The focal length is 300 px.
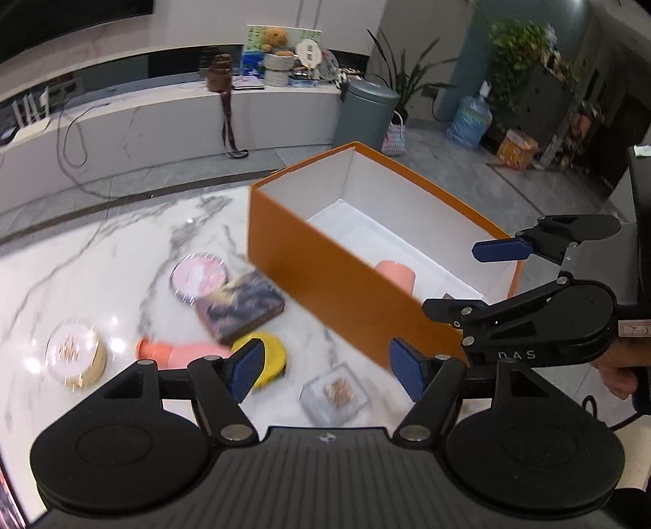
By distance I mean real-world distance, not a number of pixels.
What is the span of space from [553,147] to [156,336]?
3844mm

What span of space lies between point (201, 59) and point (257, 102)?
1.319 feet

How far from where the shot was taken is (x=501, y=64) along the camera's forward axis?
5.487 ft

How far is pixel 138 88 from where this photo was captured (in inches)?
41.36

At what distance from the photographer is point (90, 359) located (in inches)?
8.88

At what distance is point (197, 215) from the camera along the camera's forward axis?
1.389 feet

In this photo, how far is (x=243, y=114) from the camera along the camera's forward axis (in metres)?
1.184

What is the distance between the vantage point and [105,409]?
0.176ft

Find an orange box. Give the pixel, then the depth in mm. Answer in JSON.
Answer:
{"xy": [326, 280], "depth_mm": 302}

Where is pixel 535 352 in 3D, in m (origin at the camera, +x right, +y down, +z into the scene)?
(0.098, 0.038, 0.114)

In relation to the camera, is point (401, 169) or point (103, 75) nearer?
point (401, 169)

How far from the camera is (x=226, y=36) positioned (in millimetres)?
1043

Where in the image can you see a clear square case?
[335, 394]

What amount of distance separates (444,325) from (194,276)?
0.276 m

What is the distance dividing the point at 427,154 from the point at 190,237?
176.8 centimetres

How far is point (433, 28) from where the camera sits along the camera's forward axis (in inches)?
54.37

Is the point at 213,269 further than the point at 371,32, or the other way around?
the point at 371,32

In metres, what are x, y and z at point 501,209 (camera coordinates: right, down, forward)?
(1.021, -0.363, 1.533)

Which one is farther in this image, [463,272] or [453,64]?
[453,64]
